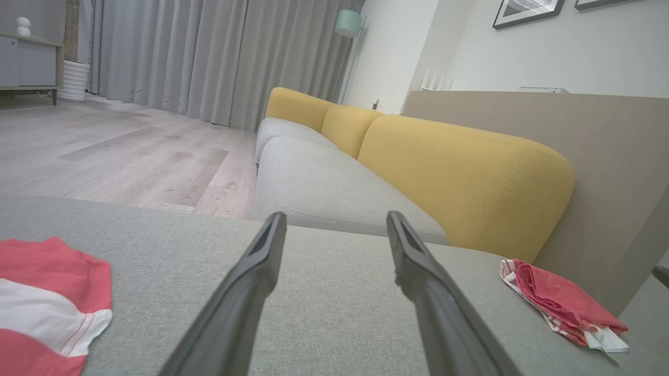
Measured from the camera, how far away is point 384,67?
2254mm

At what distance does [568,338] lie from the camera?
0.349m

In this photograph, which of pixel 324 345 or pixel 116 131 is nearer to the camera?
pixel 324 345

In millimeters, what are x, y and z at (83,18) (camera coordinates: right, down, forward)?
(-2531, -1840, 2381)

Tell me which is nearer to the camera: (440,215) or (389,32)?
(440,215)

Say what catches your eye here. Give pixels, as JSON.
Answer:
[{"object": "striped garment", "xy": [47, 292]}]

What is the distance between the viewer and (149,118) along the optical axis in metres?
2.424

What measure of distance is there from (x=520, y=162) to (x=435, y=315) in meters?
0.830

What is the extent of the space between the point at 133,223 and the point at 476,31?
216.4 cm

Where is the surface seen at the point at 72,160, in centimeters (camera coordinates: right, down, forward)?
(-128.8, -19.5, 119.4)

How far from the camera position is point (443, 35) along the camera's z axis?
1.754m

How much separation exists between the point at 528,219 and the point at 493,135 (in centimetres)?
29.5

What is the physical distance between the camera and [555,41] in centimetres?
117.7

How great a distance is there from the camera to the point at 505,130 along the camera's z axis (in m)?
1.081

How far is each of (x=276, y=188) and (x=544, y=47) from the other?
4.952 ft

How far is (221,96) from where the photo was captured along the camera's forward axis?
309.0cm

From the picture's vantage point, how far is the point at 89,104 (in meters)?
2.278

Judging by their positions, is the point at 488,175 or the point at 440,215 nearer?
the point at 488,175
